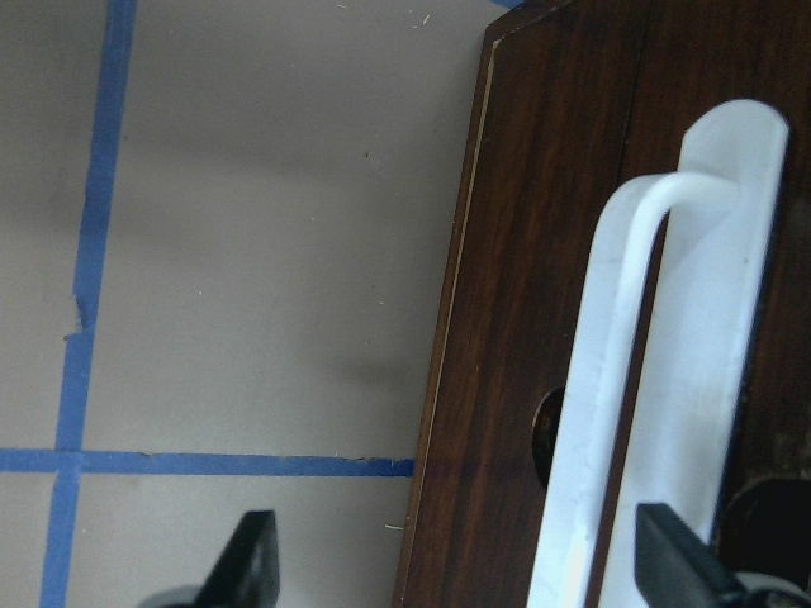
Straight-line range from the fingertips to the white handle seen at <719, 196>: 107 millimetres.
